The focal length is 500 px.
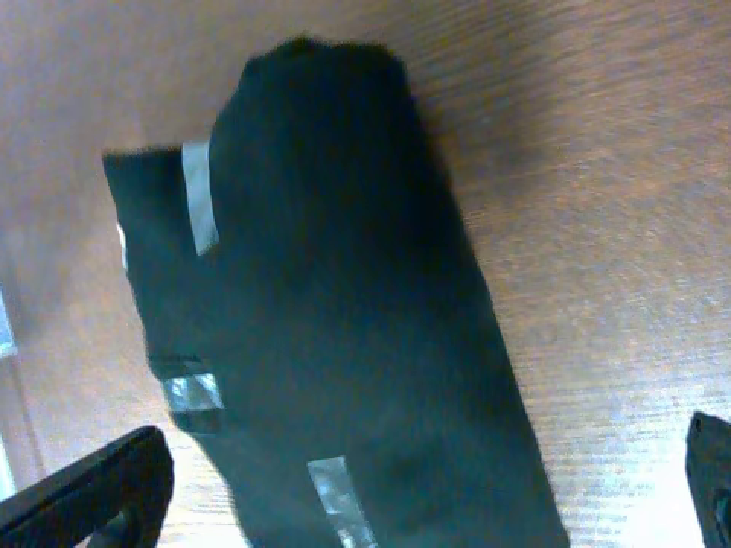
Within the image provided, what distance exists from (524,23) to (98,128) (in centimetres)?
20.2

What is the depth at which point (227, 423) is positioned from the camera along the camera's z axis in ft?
0.600

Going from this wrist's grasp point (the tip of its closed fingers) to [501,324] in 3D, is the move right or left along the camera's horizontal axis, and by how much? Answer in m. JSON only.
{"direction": "right", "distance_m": 0.044}

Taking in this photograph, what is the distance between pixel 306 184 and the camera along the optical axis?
0.153 metres

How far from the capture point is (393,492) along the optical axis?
17.1 centimetres

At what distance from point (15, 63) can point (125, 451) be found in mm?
268

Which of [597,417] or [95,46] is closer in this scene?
[597,417]

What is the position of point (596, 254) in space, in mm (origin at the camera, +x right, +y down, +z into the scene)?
(82, -7, 169)

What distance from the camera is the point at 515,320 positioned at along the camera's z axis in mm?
182

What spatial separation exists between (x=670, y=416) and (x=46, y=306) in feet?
0.974

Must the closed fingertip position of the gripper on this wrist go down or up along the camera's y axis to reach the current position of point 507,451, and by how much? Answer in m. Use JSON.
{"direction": "down", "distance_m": 0.028}

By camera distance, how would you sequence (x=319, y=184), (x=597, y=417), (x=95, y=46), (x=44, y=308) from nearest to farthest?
(x=319, y=184) → (x=597, y=417) → (x=95, y=46) → (x=44, y=308)

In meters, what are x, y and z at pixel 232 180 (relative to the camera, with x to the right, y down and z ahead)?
(-0.042, -0.030, 0.161)

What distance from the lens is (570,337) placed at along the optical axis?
6.91 inches

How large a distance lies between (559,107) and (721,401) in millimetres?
116

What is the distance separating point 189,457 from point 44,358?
0.101 m

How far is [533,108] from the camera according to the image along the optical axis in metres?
0.173

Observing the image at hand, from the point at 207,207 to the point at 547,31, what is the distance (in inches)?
5.21

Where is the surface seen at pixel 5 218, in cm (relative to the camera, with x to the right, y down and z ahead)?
(-19.1, -3.0, 27.8)

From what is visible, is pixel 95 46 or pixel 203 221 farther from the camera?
pixel 95 46

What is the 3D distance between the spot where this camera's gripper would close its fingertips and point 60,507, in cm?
5.5

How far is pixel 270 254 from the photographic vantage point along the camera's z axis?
0.160 metres

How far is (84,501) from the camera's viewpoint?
7.0 centimetres

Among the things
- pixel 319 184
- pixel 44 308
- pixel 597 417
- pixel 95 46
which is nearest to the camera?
pixel 319 184

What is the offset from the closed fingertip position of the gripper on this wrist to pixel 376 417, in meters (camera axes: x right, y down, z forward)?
(-0.004, 0.013, 0.070)

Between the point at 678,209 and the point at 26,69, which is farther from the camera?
the point at 26,69

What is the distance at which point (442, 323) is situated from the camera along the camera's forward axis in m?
0.160
